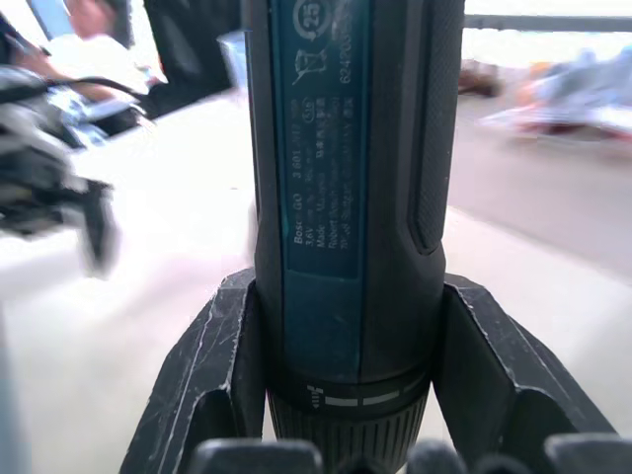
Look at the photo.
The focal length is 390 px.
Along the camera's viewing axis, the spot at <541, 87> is 440 mm out.
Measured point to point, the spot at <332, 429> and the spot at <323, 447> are 6 mm apart.
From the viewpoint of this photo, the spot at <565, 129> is 407 mm away.
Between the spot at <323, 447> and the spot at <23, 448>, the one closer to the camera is the spot at <323, 447>.
